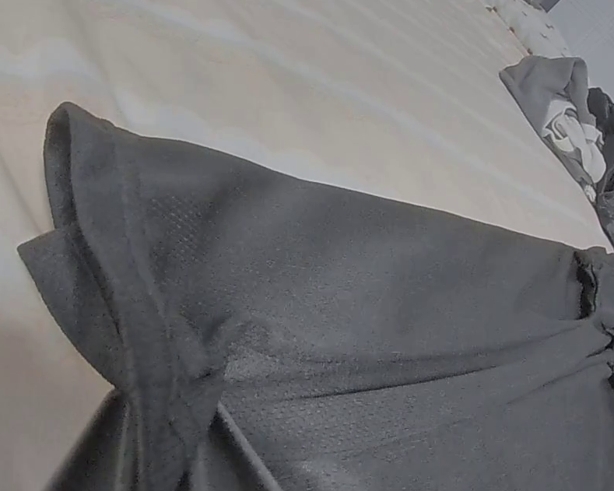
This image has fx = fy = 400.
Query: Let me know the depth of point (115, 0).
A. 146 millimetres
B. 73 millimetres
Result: A
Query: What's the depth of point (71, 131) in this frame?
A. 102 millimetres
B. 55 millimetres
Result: A
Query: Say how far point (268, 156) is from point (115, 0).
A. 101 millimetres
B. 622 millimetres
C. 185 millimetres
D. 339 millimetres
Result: A
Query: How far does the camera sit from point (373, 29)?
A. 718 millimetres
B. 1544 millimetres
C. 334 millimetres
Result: C
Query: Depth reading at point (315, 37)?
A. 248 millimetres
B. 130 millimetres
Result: A
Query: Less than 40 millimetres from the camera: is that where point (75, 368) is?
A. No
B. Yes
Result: A
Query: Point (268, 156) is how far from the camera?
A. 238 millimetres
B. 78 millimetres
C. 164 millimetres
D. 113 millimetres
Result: C
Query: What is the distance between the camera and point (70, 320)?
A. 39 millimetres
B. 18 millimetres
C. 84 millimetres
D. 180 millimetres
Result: C
